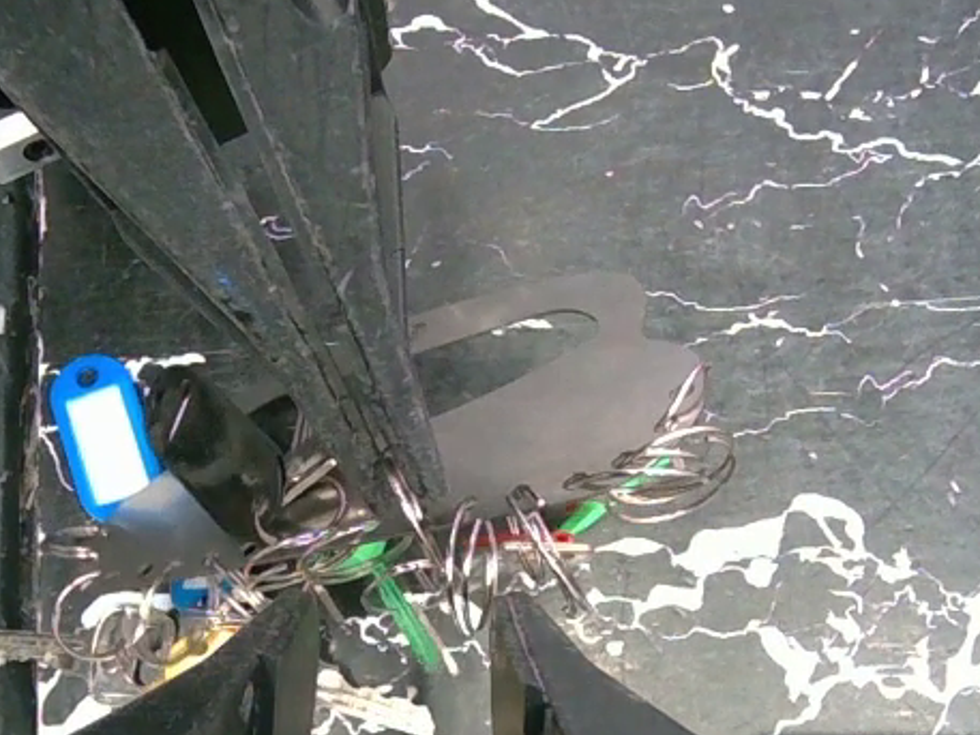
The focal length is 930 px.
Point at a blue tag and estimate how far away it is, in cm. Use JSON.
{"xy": [95, 403], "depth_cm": 24.6}
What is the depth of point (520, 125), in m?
0.272
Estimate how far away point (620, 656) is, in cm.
23.5
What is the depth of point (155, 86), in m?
0.113
